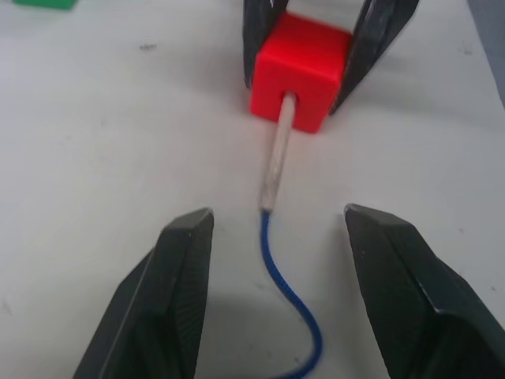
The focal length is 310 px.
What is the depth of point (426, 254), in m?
0.07
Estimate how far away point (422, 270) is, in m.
0.06
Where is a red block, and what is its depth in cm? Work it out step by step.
Pixel: (301, 61)
Edge pixels: (256, 59), (339, 85)
Span in pixels = sqrt((339 - 256)**2 + (85 - 59)**2) = 87 px
Actual span ~ 2.9 cm
Depth = focal length * actual span / span in pixels = 310 * 2.9 / 87 = 10.3 cm
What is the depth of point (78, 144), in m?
0.11
